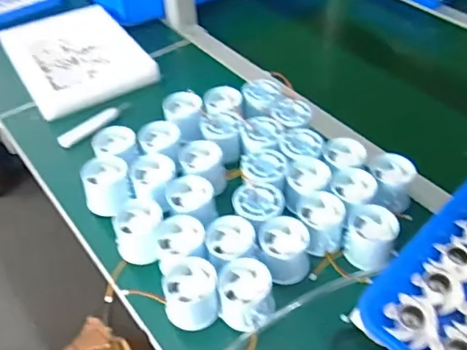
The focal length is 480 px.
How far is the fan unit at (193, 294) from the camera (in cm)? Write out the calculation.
Edge pixels: (191, 256), (191, 332)
True span ≈ 7.8 cm
Span in pixels = 332 − 256 = 76 px
Distance = focal length × true span / span in pixels = 480 × 7.8 / 76 = 49.3 cm
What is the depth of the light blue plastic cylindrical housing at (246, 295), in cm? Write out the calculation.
Edge pixels: (246, 257), (246, 332)
True span ≈ 7.7 cm
Span in pixels = 332 − 257 = 75 px
Distance = focal length × true span / span in pixels = 480 × 7.7 / 75 = 49.3 cm
